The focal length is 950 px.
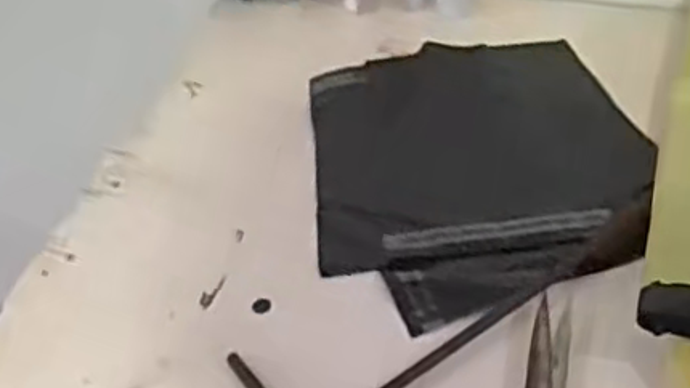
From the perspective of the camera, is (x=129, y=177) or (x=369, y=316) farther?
(x=129, y=177)

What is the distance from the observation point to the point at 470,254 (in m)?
0.68

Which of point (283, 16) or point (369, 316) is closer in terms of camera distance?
point (369, 316)

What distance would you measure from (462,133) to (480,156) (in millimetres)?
27

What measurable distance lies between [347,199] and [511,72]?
0.20m

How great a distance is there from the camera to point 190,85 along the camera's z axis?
867 mm

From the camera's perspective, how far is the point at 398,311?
2.161ft

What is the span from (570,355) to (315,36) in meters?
0.42

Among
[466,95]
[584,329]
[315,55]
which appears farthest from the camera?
[315,55]

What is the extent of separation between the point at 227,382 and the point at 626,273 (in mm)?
282

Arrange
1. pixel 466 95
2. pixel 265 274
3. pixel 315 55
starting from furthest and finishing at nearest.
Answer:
pixel 315 55 > pixel 466 95 > pixel 265 274

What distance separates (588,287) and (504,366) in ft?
0.28

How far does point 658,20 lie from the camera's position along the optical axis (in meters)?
0.86

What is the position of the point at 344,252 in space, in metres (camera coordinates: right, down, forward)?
(0.000, 0.043, 0.702)

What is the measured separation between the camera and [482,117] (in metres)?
0.77

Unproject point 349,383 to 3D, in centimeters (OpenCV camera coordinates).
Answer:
(0.3, 12.4, 62.0)

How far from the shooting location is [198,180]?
78.4 cm

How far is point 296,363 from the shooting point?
639 millimetres

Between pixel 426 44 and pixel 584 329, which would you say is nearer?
pixel 584 329

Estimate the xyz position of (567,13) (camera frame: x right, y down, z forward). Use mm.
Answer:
(209, -170, 882)

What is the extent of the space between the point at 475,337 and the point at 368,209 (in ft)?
0.46

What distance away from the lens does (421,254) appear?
691mm

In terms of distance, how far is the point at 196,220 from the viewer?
2.464 feet
